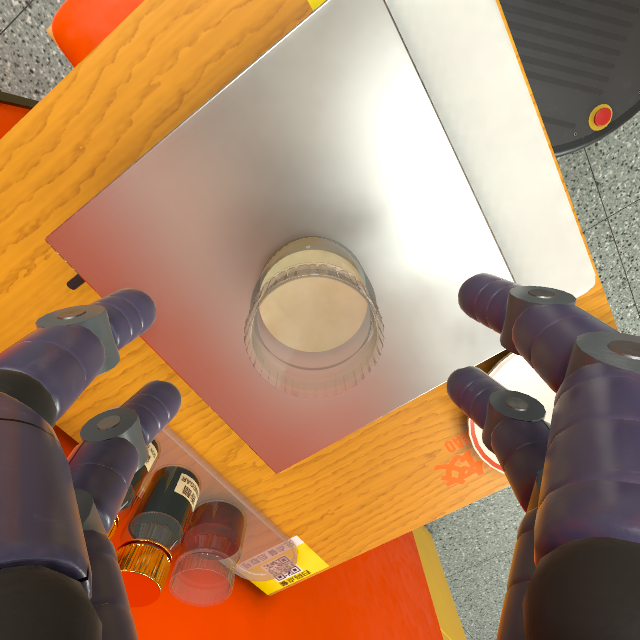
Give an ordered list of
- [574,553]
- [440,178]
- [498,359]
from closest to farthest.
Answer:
[574,553] → [440,178] → [498,359]

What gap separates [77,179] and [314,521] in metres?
0.46

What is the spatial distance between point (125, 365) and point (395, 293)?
28.7 centimetres

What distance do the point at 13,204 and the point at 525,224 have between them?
1.339ft

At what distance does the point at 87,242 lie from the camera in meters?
0.23

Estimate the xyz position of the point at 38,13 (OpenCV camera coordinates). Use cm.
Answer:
(-67.0, -72.9, 83.1)

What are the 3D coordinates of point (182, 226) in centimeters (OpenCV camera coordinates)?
(-8.8, -6.0, 22.3)

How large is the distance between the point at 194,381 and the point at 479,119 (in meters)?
0.27

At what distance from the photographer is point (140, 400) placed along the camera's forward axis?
14.4cm

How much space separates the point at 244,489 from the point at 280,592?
258 millimetres

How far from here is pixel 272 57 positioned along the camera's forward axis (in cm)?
19.0

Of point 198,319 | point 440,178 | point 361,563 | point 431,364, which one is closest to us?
point 440,178

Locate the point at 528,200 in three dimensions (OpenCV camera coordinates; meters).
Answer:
(0.141, -0.081, 0.236)

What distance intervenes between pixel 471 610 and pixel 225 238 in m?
2.41

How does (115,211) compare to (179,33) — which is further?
(179,33)

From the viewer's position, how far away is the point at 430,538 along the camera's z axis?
154.2cm

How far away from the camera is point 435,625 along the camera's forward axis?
3.355 feet

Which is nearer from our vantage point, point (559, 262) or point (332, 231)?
point (332, 231)

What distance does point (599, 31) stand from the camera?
66.2cm

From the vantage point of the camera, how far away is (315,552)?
0.48m

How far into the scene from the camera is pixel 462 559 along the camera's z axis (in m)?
1.67

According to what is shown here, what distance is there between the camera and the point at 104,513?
104 mm

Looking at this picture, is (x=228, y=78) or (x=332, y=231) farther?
(x=228, y=78)
